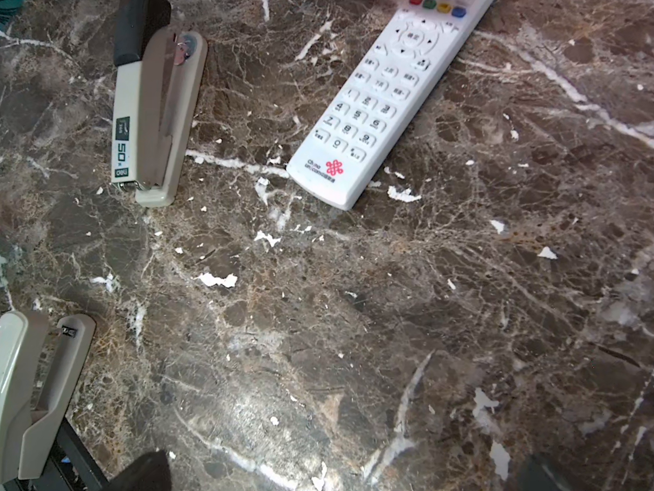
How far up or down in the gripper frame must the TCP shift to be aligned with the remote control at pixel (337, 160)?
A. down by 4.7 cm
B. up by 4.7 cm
B. up by 4.7 cm

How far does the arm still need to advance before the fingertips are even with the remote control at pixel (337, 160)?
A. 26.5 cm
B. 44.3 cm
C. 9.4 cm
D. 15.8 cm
D. 15.8 cm

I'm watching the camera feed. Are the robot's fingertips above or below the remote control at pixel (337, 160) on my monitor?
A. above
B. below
B. below

